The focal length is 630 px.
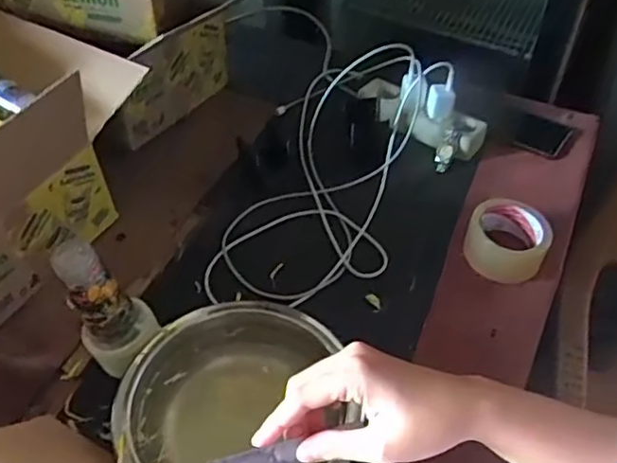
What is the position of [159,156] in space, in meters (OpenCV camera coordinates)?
(-0.223, -0.112, 0.955)

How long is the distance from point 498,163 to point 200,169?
455mm

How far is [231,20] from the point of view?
1.169 meters

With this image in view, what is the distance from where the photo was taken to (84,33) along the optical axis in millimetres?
917

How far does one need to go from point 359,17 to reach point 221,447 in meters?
0.947

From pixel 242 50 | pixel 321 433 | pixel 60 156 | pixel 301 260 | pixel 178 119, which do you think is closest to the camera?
pixel 321 433

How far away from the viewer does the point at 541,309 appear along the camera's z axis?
0.769m

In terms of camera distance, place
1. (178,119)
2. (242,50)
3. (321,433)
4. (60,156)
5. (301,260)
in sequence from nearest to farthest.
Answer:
(321,433)
(60,156)
(301,260)
(178,119)
(242,50)

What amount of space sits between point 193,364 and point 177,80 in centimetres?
47.1

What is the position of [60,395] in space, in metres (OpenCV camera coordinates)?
(-0.273, 0.180, 0.705)

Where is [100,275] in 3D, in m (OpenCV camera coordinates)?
(-0.202, 0.042, 0.620)

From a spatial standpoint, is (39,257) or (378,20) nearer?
(39,257)

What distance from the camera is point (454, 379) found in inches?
15.20

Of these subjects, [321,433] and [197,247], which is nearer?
[321,433]

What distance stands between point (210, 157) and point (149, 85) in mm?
153

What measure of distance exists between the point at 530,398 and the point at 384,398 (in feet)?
0.322

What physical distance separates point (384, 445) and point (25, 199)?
0.514 m

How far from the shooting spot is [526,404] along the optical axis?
382mm

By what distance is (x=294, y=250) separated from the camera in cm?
81.6

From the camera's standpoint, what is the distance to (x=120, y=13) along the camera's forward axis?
88.3 centimetres

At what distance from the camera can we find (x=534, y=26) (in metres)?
1.244

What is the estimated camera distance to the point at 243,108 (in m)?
1.038

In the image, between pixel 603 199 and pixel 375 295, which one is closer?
pixel 375 295
